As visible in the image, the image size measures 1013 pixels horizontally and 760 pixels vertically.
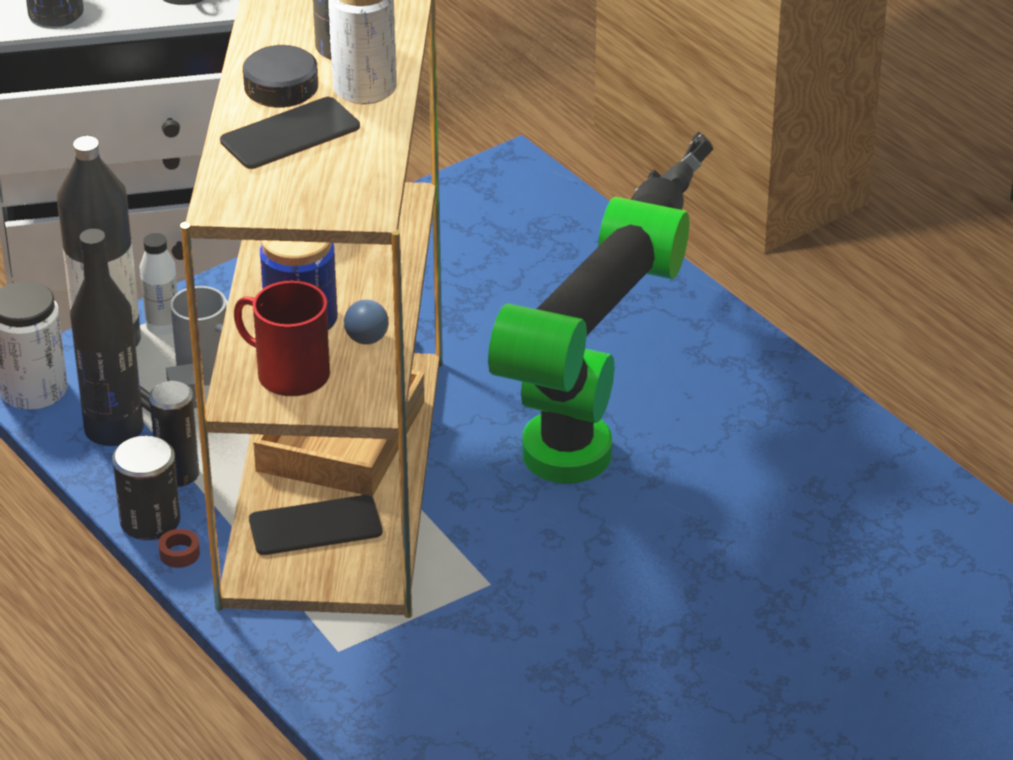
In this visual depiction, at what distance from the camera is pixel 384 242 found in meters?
3.155

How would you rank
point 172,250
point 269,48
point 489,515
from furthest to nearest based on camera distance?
point 172,250
point 489,515
point 269,48

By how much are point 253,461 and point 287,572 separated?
21.0 cm

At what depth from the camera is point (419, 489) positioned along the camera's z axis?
3.649 m

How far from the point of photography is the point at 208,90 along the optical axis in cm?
442.3

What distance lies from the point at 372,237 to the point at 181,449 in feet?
1.960

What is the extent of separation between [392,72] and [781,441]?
2.499 feet

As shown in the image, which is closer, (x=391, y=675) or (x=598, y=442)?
(x=391, y=675)

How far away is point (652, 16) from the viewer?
208.31 inches

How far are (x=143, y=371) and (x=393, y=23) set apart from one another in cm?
76.7

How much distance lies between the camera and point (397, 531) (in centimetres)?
358.9

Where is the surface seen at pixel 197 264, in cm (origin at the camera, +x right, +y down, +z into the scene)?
(-49.4, -18.4, 473.3)

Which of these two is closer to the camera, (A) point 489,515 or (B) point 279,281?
(B) point 279,281

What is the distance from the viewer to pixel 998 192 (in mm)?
5440

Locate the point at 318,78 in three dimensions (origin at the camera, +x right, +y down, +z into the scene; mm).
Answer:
(-214, -342, 3372)

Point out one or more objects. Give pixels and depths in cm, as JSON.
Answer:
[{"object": "can", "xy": [176, 426], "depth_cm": 361.2}]

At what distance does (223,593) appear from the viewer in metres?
3.506

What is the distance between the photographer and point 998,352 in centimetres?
507.8
